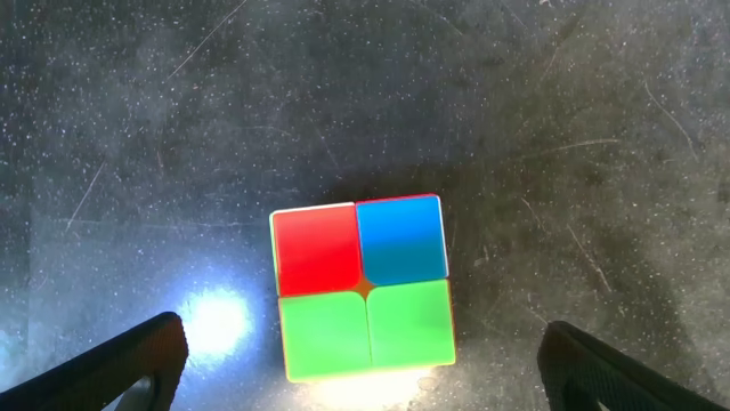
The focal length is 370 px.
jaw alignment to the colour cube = 0.1 cm left / 0.8 cm up
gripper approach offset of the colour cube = 1.5 cm
